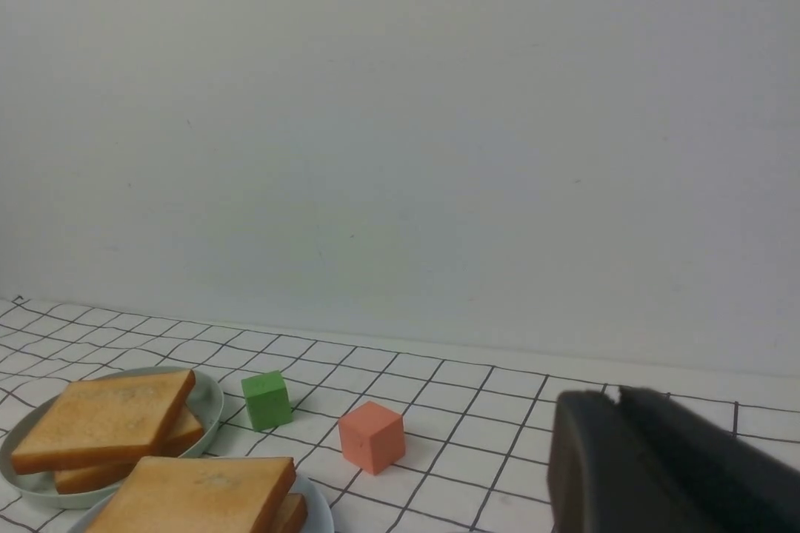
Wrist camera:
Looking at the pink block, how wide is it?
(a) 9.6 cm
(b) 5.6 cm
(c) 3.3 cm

b

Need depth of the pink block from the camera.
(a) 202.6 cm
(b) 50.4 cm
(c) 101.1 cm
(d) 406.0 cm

b

